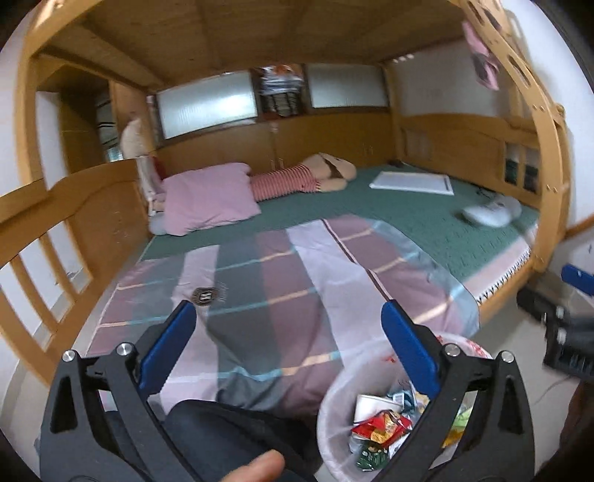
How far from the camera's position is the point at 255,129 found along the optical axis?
148.8 cm

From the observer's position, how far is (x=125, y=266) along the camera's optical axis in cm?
80.4

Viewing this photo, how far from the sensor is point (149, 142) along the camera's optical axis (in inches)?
50.45

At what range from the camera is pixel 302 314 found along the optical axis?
486 millimetres

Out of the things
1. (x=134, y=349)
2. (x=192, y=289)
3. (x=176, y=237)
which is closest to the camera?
(x=134, y=349)

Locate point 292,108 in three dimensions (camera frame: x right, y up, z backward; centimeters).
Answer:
(3.9, 103.9, -161.4)

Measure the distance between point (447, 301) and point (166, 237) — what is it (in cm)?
120.4

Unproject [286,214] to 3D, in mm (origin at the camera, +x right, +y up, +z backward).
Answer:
(-9, 113, -1060)

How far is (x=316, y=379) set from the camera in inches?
13.52

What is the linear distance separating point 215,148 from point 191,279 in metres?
1.124

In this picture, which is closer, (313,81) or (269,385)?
(269,385)

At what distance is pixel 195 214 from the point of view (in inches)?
41.29

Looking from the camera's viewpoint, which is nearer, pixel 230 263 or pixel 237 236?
pixel 230 263

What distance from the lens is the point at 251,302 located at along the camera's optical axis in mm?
548

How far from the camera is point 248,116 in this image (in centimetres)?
150.9

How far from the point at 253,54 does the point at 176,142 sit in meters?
0.831

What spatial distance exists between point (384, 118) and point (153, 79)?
69.98 inches

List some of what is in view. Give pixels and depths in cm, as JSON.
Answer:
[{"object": "striped quilt", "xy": [297, 282], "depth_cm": 59.5}]
